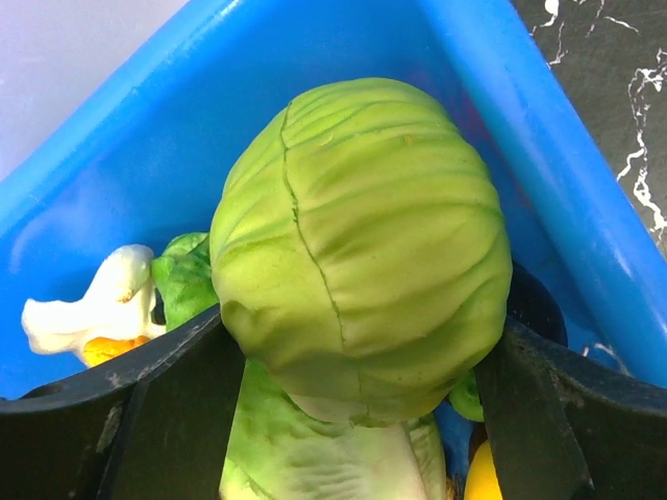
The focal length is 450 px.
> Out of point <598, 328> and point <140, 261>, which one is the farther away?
point <140, 261>
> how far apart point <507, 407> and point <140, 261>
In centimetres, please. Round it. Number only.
16
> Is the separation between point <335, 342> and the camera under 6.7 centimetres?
no
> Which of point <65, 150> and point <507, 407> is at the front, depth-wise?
point <507, 407>
